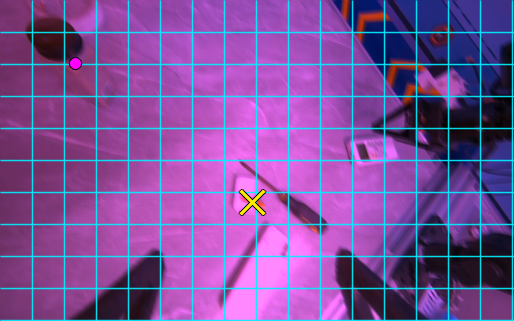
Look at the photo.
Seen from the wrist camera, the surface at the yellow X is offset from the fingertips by 0.005 m to the right.
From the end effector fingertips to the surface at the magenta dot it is 0.285 m.
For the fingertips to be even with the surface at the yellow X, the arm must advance 0.184 m.
